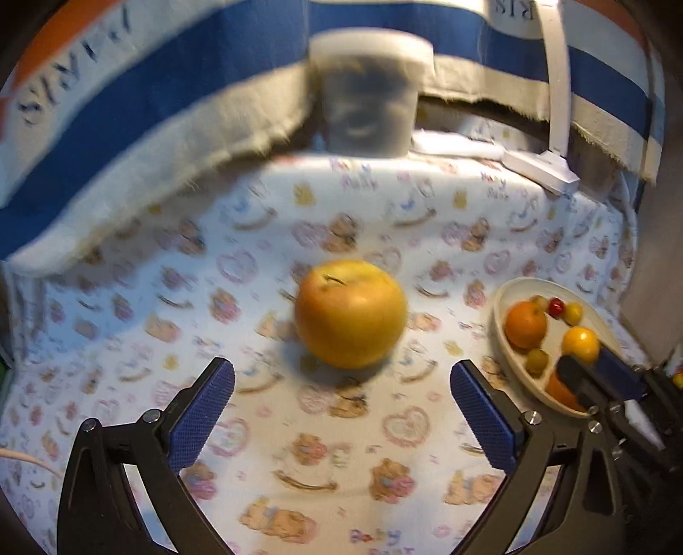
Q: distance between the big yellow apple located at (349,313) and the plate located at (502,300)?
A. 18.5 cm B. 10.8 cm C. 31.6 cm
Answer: A
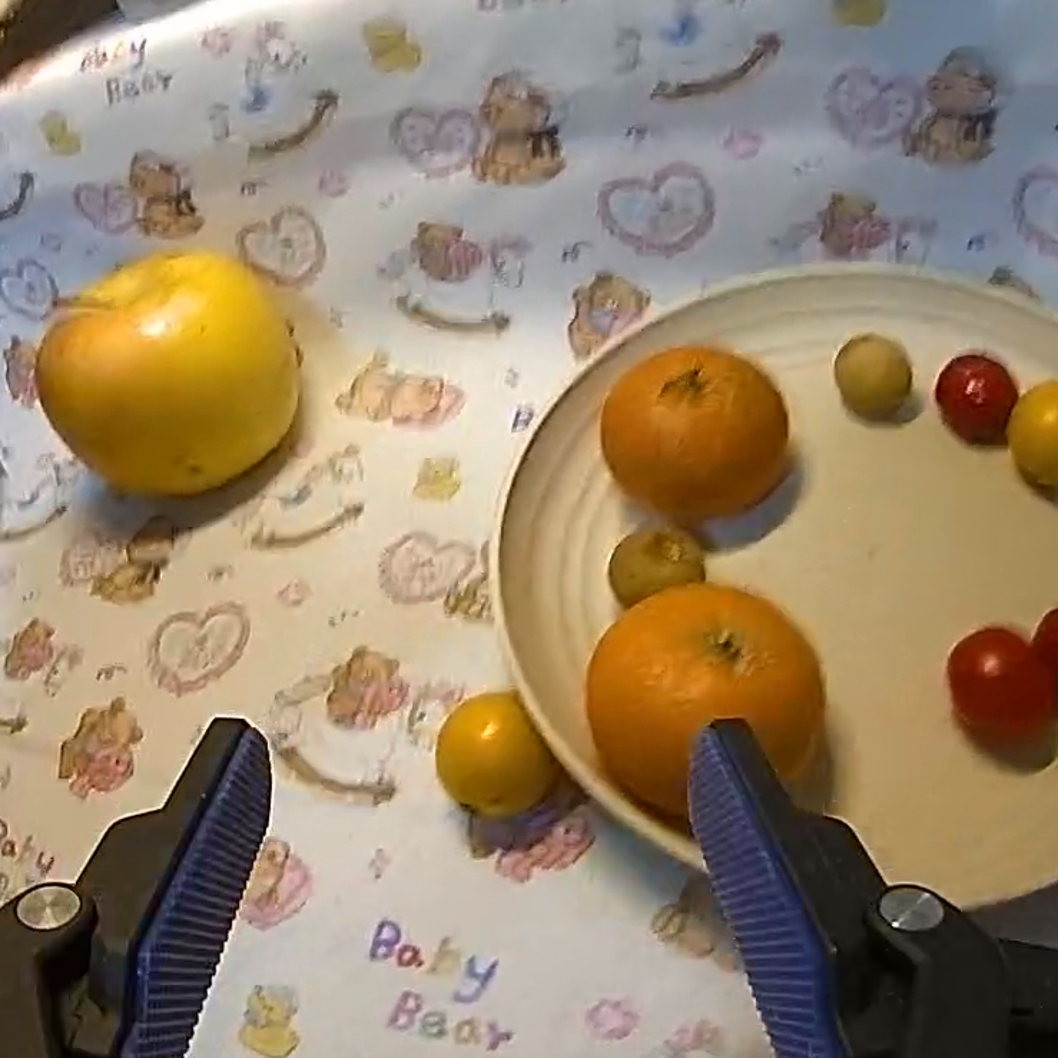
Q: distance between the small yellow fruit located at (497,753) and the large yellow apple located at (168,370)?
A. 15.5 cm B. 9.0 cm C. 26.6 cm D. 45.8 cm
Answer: A
